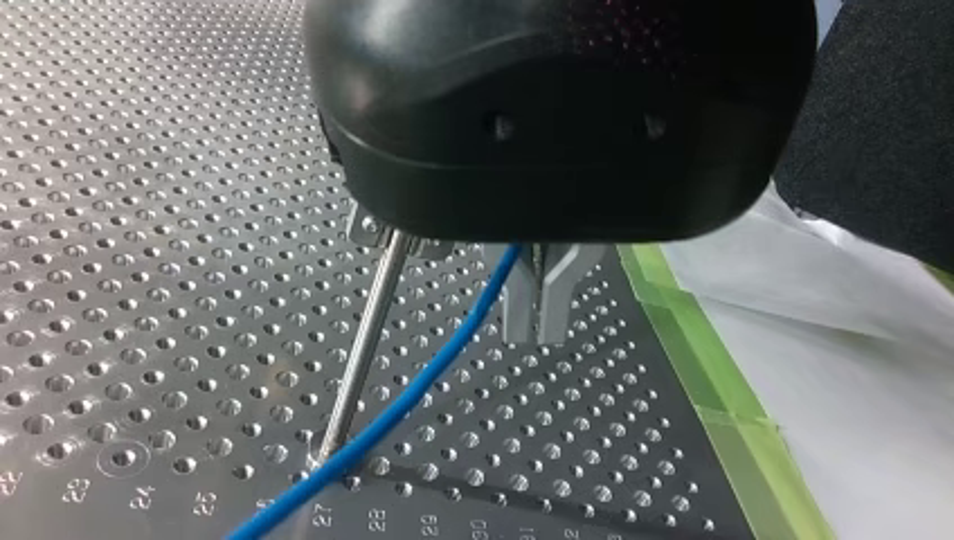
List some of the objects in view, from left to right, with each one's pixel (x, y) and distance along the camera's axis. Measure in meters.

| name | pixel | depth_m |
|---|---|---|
| metal rod | [381, 293] | 0.218 |
| green tape | [752, 453] | 0.360 |
| white plastic sheet | [844, 340] | 0.516 |

